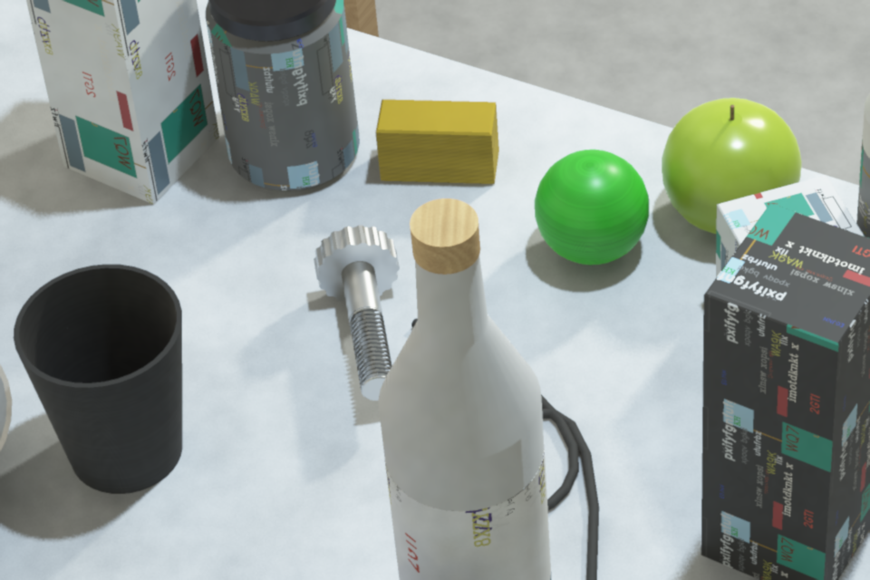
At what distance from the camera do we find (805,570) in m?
1.359

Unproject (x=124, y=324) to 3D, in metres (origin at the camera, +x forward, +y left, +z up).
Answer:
(1.457, 0.170, -0.019)

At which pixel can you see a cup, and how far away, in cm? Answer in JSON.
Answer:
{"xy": [101, 346], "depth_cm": 146.6}

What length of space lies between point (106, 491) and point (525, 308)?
0.264m

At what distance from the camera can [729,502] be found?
1.356 metres

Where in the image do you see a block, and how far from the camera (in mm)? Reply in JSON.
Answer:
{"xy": [438, 141], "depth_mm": 1585}

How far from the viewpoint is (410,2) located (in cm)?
319.9

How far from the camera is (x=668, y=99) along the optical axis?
3.049 m

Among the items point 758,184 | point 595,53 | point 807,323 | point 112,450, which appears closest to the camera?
point 807,323

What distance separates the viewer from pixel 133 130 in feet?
5.162

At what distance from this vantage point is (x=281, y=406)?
1.493m

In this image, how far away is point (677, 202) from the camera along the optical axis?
5.047 feet

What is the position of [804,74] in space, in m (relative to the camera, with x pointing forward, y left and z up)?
(3.063, -0.425, 0.247)

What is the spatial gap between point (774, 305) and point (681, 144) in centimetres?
29.3

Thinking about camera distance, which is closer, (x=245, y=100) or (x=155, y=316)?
(x=155, y=316)

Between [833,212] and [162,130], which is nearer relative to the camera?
[833,212]

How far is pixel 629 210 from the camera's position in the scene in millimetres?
1514

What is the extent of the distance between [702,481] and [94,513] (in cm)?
33.5

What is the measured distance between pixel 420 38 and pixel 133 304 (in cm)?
173.9
